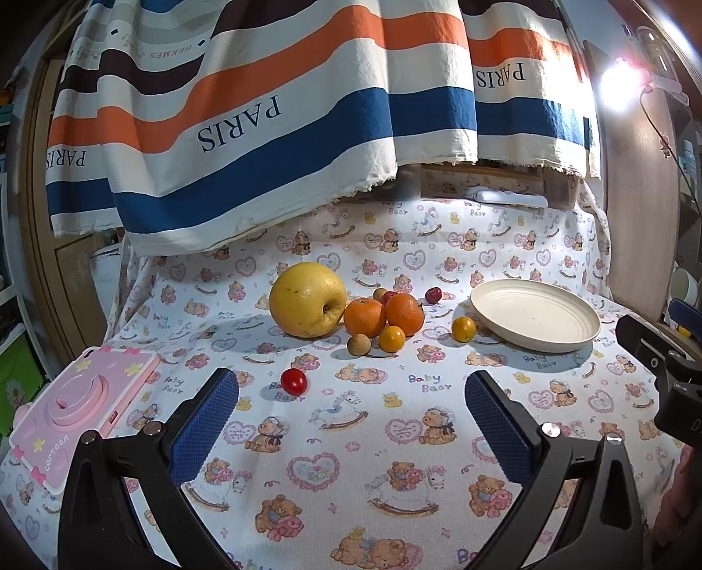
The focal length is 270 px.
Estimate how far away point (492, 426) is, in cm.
7.7
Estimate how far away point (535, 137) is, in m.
0.291
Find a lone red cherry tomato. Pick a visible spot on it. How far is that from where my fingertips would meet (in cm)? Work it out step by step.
Where the fingertips would meet: pixel (349, 362), depth ≈ 13.1 cm
Lone red cherry tomato: pixel (293, 380), depth ≈ 22.2 cm
Ahead = object depth - fingertip depth = 22.2 - 13.1 = 9.1 cm
Right of the fingertips ≈ -4.9 cm
Down from the fingertips ≈ 4.2 cm
Total distance = √(ahead² + right² + down²) = √(9.1² + (-4.9)² + 4.2²) = 11.2 cm
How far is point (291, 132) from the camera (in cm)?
28.9
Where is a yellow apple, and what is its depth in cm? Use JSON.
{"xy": [307, 299], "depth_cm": 27.5}
